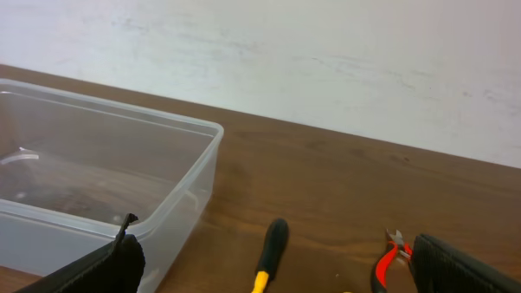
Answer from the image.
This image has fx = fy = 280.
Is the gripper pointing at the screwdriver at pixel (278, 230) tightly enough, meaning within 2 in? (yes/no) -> no
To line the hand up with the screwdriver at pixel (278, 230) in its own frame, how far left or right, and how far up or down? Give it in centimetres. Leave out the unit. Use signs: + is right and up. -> [0.3, -14.4]
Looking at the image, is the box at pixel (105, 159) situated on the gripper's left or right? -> left
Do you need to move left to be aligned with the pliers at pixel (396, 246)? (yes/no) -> no
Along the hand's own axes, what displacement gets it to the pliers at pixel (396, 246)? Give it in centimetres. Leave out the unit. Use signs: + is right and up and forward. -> [14.8, -17.2, 19.2]
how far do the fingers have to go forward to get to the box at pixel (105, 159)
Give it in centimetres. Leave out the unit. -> 27.6
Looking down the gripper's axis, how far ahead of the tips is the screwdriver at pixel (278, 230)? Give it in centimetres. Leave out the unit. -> 18.9
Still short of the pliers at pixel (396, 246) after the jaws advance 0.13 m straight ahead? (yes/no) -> yes
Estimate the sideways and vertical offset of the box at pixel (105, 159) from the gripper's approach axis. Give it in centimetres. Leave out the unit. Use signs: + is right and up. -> [-23.7, -9.6]
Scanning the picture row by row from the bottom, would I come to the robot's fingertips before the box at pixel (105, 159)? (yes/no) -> yes
